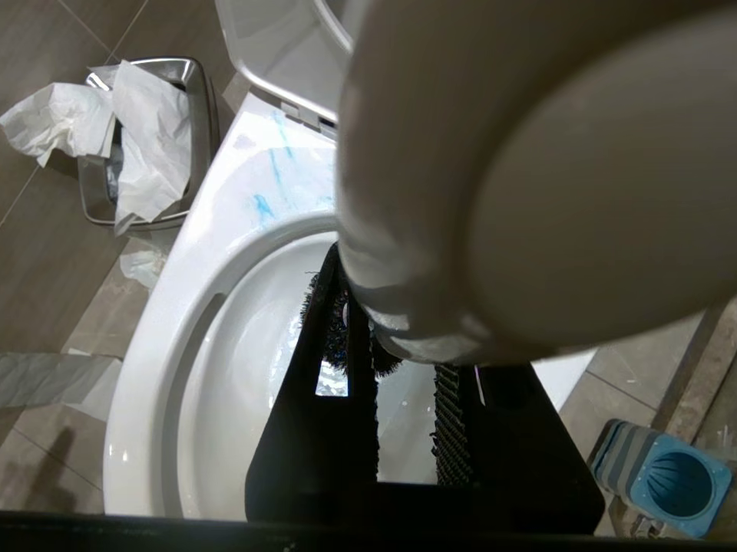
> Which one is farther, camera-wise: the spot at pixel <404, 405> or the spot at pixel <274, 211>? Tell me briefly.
The spot at pixel <404, 405> is the farther one.
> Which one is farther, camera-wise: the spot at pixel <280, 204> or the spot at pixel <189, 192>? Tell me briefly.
The spot at pixel <189, 192> is the farther one.
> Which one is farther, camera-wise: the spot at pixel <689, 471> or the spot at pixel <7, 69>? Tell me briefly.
The spot at pixel <689, 471> is the farther one.
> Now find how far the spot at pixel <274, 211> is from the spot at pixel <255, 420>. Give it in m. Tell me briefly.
It comes to 0.259 m.
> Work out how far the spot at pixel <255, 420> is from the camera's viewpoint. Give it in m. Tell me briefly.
Close to 0.576 m.
